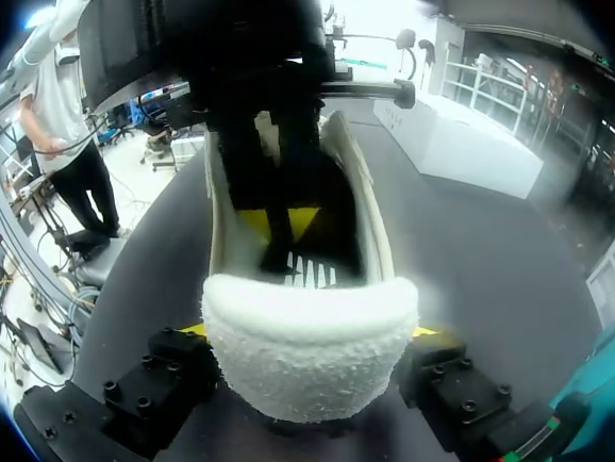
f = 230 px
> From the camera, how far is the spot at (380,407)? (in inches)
4.0 inches.
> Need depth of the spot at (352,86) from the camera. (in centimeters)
9.0 centimeters.
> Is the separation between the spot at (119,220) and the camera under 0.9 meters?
No.
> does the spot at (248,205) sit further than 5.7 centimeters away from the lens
Yes.
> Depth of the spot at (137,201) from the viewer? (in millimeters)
1483 millimeters.
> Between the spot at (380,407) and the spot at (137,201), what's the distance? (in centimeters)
204.9 centimeters.
